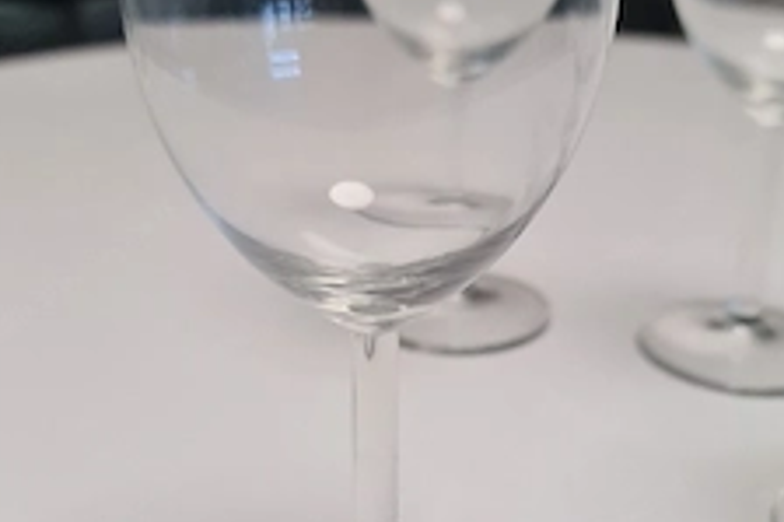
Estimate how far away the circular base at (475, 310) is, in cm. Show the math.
Edges: (400, 335), (547, 301)
Physical size: about 5.8 cm
Size in the image = sqrt((547 - 400)^2 + (335 - 301)^2) = 151 px
Focal length: about 1010 px
Distance from the camera = focal length * physical size / size in the image = 1010 * 5.8 / 151 = 38.8 cm
